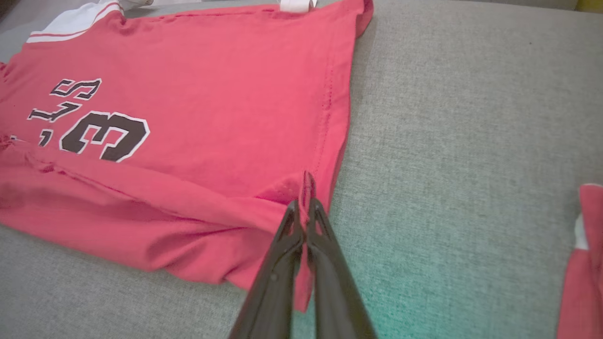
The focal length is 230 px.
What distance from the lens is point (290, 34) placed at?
187 mm

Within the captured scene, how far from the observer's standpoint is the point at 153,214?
0.450 ft

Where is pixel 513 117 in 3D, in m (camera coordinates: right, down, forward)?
(0.125, -0.042, 0.133)

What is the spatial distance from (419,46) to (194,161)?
0.584ft

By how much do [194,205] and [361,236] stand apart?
0.090m

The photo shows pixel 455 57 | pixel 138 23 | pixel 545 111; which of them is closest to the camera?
pixel 545 111

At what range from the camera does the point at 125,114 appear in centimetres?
17.8

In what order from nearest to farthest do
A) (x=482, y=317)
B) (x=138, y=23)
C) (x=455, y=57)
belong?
(x=482, y=317), (x=455, y=57), (x=138, y=23)

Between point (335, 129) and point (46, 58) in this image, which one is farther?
point (46, 58)

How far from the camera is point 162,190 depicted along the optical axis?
13.0 centimetres

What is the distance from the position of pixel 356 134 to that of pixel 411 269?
8.1 centimetres

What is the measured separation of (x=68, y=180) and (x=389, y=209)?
0.678 feet

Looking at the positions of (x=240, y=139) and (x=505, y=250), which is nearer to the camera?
(x=505, y=250)

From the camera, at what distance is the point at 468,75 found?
15.0 centimetres

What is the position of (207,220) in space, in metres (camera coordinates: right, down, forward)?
(-0.050, 0.017, 0.123)

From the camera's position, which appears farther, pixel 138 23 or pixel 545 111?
pixel 138 23

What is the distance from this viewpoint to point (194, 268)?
0.123 meters

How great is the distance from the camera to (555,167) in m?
0.119

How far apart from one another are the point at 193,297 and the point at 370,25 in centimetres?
23.1

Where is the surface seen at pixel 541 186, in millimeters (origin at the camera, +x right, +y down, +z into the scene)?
(126, -1, 117)

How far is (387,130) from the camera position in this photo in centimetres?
14.0

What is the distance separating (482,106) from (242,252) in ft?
0.540

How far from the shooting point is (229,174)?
141mm
